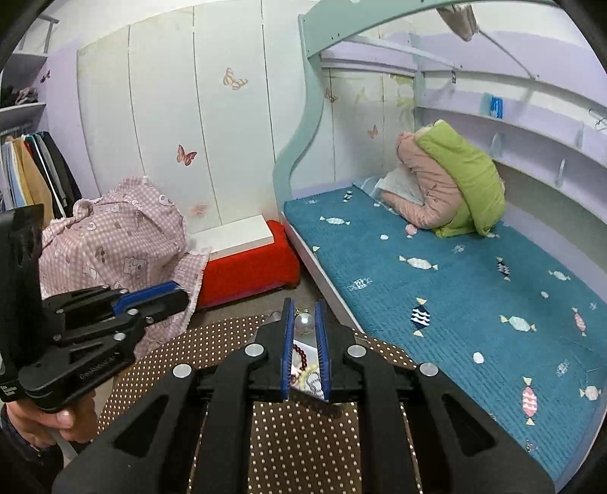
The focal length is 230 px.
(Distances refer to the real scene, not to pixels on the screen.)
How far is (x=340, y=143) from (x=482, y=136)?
95.1 centimetres

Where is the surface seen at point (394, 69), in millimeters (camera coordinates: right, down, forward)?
(646, -1258, 1211)

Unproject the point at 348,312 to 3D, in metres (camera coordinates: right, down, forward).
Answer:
(0.157, 0.224, 0.783)

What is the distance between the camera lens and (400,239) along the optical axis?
1.052 m

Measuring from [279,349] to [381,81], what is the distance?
1760mm

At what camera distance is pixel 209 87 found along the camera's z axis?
100.6 centimetres

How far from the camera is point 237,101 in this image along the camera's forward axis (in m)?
1.101

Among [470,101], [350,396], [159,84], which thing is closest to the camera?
[350,396]

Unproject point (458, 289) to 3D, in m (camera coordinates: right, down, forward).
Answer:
(0.589, 0.159, 0.741)

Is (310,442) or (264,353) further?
(310,442)

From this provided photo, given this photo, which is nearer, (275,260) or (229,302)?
(275,260)

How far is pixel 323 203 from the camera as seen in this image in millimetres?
1437

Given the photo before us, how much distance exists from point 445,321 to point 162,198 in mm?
1310

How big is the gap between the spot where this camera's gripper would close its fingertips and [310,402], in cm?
21.8

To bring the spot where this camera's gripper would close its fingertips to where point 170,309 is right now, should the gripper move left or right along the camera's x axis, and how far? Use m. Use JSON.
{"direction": "left", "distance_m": 0.098}

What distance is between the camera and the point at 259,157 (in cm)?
131.8

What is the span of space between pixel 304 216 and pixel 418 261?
26.62 inches

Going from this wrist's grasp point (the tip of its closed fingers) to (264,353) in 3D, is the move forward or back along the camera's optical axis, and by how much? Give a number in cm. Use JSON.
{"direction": "back", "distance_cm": 5.5}

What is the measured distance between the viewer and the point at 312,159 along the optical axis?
1.425 meters

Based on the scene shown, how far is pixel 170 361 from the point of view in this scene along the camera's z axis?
326 millimetres

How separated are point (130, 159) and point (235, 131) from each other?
2.166 feet

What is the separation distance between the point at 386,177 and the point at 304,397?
127.6 centimetres

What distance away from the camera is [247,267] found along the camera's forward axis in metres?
1.246

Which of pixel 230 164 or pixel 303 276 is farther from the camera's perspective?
pixel 303 276

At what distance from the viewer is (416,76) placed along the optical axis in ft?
4.153

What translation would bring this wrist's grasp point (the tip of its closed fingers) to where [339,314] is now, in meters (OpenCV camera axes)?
(0.140, 0.220, 0.750)

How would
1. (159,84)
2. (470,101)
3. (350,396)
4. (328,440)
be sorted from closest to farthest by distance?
(350,396)
(328,440)
(159,84)
(470,101)
